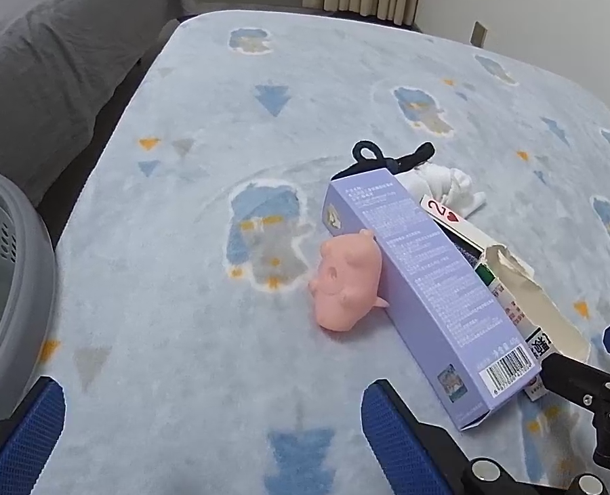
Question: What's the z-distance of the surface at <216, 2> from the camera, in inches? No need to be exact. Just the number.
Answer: 70

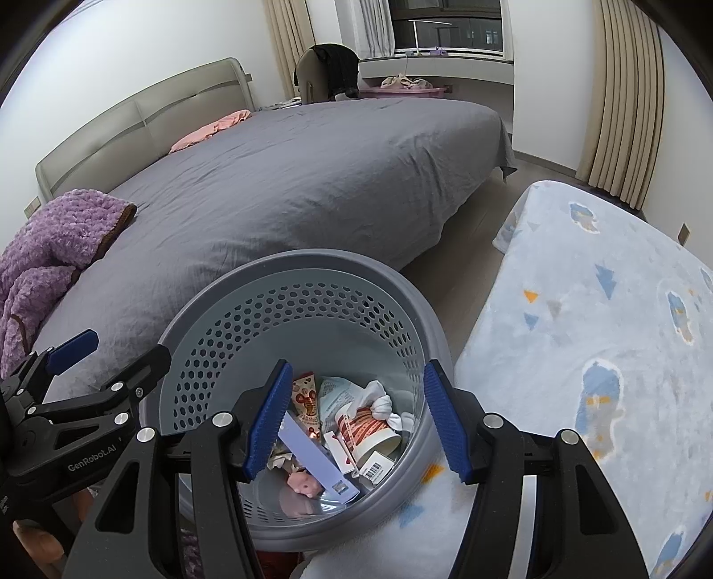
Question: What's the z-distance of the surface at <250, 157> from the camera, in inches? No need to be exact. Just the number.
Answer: 22

